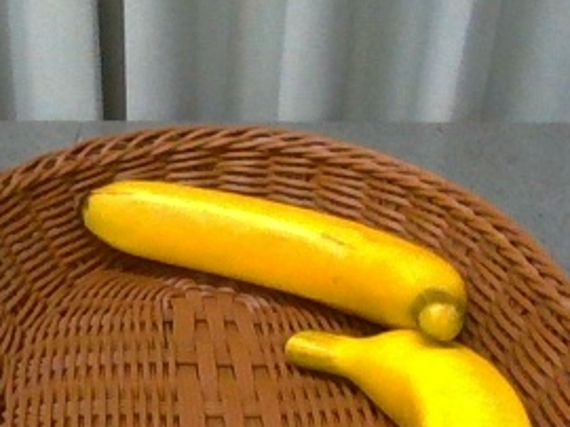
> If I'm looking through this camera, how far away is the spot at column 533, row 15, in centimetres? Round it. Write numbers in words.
Sixty-nine centimetres
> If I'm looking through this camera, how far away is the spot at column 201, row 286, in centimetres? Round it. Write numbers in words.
Forty-one centimetres
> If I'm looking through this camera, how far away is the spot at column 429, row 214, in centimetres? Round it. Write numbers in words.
Forty centimetres
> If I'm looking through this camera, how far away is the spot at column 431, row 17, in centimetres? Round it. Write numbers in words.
Sixty-seven centimetres
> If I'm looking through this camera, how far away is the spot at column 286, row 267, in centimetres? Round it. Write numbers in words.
Thirty-eight centimetres
